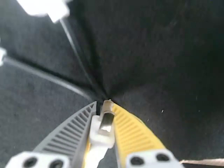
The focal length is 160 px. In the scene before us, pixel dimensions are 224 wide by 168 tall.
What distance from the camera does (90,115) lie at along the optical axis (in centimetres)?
11.0

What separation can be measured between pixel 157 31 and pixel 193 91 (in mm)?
57

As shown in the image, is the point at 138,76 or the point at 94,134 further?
the point at 138,76

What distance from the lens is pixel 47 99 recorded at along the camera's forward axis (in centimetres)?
13.8

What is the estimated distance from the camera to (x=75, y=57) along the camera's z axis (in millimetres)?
123

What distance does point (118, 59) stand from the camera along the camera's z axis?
0.122m

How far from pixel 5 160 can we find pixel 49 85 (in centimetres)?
10.5

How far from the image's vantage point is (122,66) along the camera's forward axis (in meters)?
0.125

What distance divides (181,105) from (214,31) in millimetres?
61

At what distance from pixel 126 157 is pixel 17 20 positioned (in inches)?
4.56

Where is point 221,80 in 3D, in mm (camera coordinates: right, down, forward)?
(89, -2, 125)

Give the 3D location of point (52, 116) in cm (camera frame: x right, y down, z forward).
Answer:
(-5.0, 3.1, 14.4)

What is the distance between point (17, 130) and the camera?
0.151 m

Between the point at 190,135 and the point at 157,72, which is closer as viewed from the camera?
the point at 157,72

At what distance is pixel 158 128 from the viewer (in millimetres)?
144

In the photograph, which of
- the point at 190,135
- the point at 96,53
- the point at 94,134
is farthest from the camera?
the point at 190,135

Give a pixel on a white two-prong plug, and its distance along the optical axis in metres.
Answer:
[101,134], 0.098 metres

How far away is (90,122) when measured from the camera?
10.7 cm
